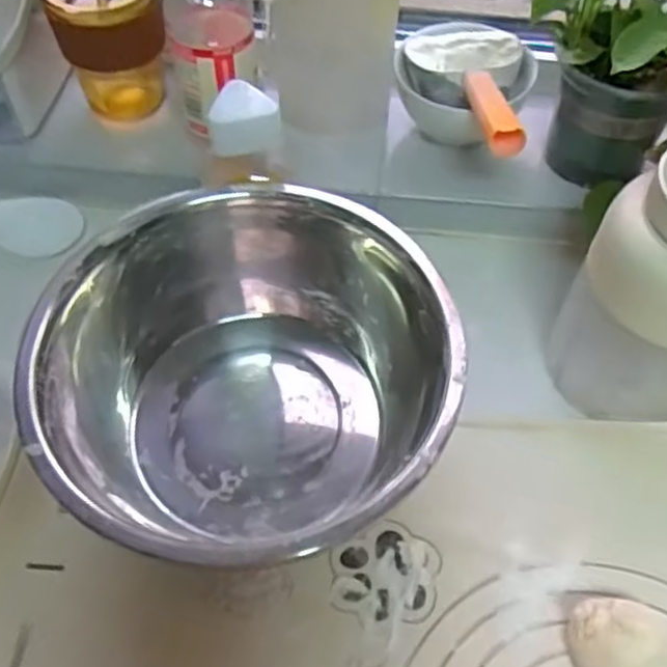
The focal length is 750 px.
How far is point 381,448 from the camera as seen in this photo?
1.647 feet

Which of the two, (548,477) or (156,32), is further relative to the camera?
(156,32)

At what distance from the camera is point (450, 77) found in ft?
1.915

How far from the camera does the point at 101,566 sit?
46.8 centimetres

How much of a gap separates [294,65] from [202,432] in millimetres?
333

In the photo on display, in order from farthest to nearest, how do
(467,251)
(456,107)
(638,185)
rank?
(467,251) → (456,107) → (638,185)

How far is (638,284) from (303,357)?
0.777 ft

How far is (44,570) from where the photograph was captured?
0.471m

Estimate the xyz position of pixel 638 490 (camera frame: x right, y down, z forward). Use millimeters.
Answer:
(197, 101, 484)

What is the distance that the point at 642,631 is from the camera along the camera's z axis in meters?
0.402

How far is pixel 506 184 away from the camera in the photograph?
615 millimetres

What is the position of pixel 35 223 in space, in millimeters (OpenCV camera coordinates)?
(-248, -91, 631)

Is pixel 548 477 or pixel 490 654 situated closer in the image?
pixel 490 654

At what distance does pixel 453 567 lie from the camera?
469 millimetres

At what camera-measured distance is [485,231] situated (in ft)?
2.095

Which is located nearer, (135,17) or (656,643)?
(656,643)

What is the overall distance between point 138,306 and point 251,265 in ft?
0.455

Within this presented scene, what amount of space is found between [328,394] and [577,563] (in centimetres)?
19.7

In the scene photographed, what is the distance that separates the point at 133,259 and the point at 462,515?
27.4 centimetres

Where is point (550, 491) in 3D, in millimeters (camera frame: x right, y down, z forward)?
(141, 102, 487)

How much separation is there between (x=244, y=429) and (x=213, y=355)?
0.063 metres

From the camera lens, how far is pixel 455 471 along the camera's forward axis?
1.645ft

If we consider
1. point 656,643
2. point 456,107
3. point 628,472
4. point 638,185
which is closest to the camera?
point 656,643
